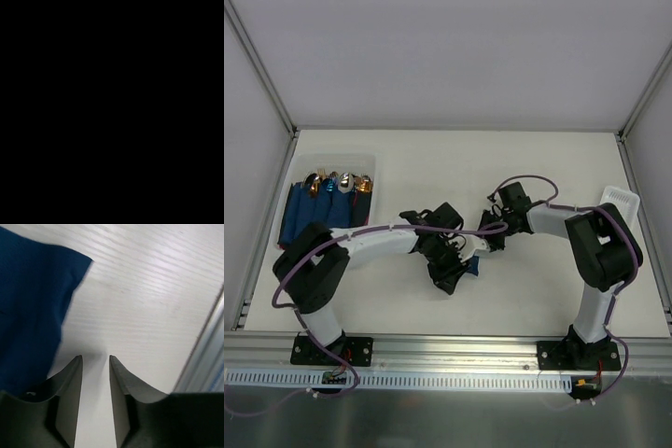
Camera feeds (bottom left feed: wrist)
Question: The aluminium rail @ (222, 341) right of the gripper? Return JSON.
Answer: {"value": true}

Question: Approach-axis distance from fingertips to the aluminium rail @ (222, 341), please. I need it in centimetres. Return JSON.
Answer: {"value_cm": 5.3}

